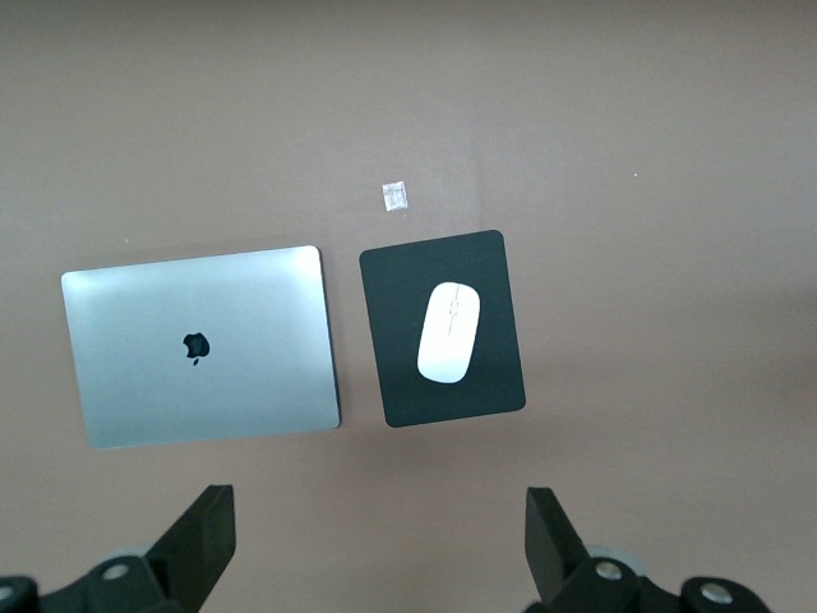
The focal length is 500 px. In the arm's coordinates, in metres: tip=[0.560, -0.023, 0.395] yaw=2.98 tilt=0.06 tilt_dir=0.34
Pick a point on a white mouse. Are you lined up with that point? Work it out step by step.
White mouse: pixel (452, 313)
Spot straight below the gripper: (423, 324)
Offset right in the picture: about 0.033 m
Offset up in the picture: about 0.013 m
Picture right, in the arm's axes = (cos(yaw), sin(yaw)) = (cos(2.98), sin(2.98)) = (-0.987, 0.161)
Picture up, in the arm's axes = (-sin(yaw), cos(yaw)) = (-0.161, -0.987)
Move = offset right * picture right + offset up * picture up = 0.033 * (-0.987, 0.161) + 0.013 * (-0.161, -0.987) = (-0.035, -0.008) m
Target = tip + move = (0.560, -0.023) + (-0.035, -0.008) = (0.525, -0.031) m
Distance to move = sqrt((-0.035)^2 + (-0.008)^2) = 0.036 m
Lined up (within 0.02 m)? 0.036 >= 0.02, so no
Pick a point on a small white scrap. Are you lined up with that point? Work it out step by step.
Small white scrap: pixel (396, 201)
Spot straight below the gripper: (423, 324)
Offset right in the picture: about -0.028 m
Offset up in the picture: about 0.140 m
Picture right, in the arm's axes = (cos(yaw), sin(yaw)) = (cos(2.98), sin(2.98)) = (-0.987, 0.161)
Picture up, in the arm's axes = (-sin(yaw), cos(yaw)) = (-0.161, -0.987)
Move = offset right * picture right + offset up * picture up = -0.028 * (-0.987, 0.161) + 0.140 * (-0.161, -0.987) = (0.005, -0.143) m
Target = tip + move = (0.560, -0.023) + (0.005, -0.143) = (0.565, -0.166) m
Distance to move = sqrt(0.005^2 + (-0.143)^2) = 0.143 m
Lined up (within 0.02 m)? 0.143 >= 0.02, so no
